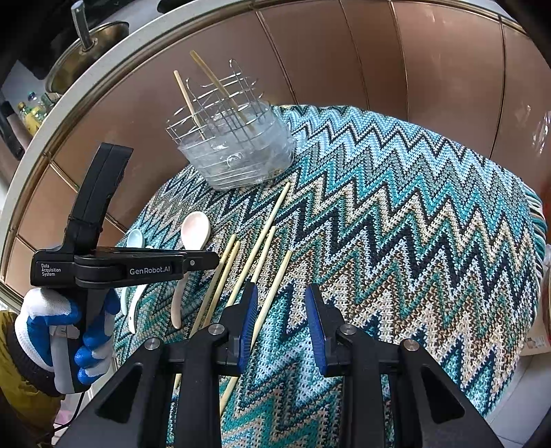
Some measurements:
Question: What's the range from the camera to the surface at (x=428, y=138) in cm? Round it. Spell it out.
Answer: Twenty-three centimetres

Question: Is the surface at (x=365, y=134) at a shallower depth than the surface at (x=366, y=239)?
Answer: No

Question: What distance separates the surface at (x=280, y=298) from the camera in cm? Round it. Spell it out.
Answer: Nineteen centimetres

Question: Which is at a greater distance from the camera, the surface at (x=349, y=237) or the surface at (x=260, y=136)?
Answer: The surface at (x=260, y=136)

